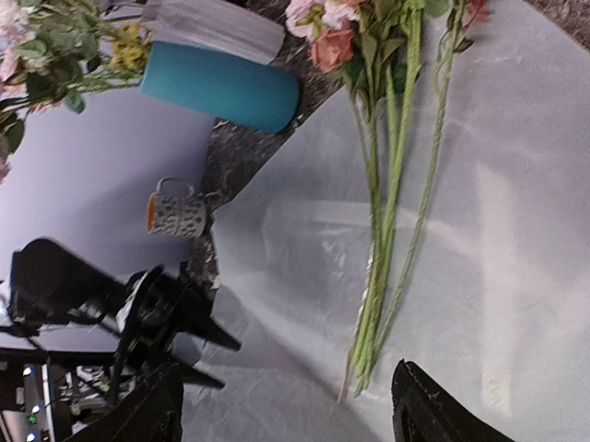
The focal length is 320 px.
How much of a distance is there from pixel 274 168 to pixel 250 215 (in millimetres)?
87

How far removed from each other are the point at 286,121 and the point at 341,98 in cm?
10.1

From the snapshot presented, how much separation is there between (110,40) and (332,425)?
0.53 m

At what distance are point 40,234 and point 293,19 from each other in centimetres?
67.6

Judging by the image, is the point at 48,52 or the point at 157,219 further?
the point at 157,219

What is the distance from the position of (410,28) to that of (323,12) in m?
0.13

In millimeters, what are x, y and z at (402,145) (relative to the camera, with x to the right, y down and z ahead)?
(104, -68, 266)

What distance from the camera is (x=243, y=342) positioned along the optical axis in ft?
1.58

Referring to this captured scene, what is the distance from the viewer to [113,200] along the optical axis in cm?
65.9

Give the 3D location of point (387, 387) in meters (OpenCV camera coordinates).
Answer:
(0.096, 0.157, 0.261)

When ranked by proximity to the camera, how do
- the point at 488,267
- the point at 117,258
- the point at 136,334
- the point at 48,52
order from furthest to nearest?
the point at 117,258, the point at 48,52, the point at 136,334, the point at 488,267

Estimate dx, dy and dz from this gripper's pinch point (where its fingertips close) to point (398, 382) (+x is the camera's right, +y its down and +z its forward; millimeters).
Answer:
(36, 1, -4)

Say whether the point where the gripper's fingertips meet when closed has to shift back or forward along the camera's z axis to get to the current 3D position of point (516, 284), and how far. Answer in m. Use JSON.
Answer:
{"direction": "forward", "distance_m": 0.090}

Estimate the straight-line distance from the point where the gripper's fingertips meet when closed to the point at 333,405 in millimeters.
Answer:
274

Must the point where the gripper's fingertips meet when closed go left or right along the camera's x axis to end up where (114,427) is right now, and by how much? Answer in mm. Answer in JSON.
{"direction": "left", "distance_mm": 40}

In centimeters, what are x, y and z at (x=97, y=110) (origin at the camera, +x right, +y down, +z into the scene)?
(-42.6, -24.9, 59.4)

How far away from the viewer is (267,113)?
41.5 centimetres

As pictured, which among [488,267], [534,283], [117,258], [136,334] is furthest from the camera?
[117,258]

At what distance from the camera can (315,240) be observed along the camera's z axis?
14.66 inches

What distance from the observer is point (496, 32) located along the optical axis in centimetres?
19.9

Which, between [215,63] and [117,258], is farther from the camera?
[117,258]

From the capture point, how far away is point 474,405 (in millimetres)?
190

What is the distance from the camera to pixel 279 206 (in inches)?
17.16

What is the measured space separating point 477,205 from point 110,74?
42.4 centimetres

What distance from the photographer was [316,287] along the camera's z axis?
0.36m

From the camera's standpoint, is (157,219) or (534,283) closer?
(534,283)

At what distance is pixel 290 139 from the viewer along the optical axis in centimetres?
42.9
